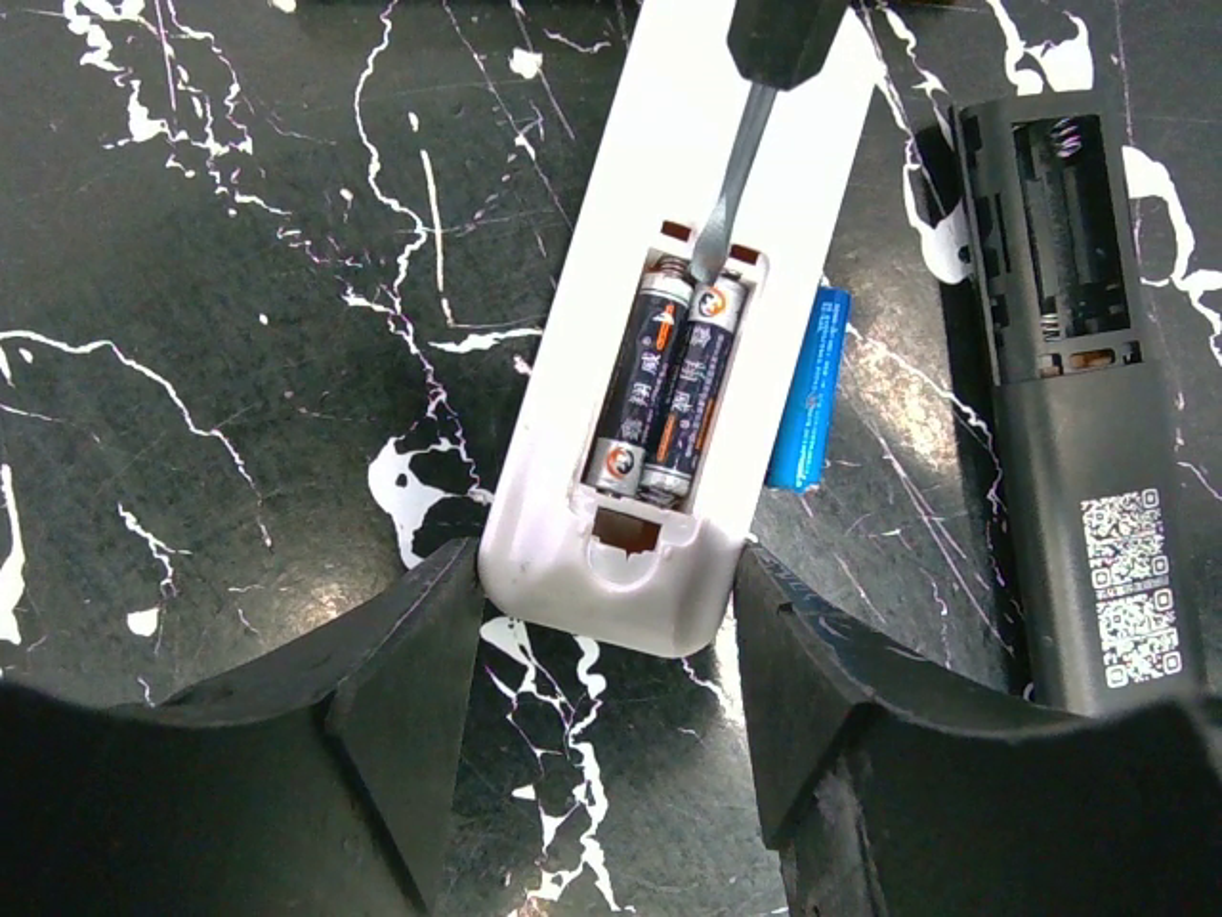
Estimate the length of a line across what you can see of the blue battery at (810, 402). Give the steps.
Actual size: about 4.2 cm
Opposite edges: (791, 489), (837, 288)
Size in pixels = sqrt((837 - 791)^2 + (489 - 288)^2) = 206 px
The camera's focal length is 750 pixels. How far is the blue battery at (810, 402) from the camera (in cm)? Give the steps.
Depth = focal length * actual size / size in pixels = 750 * 4.2 / 206 = 15.3 cm
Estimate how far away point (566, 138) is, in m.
0.155
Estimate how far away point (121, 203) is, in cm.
14.3
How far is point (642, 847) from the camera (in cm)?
15.8
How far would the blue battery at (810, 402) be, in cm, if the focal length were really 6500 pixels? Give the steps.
Depth = focal length * actual size / size in pixels = 6500 * 4.2 / 206 = 132.5 cm
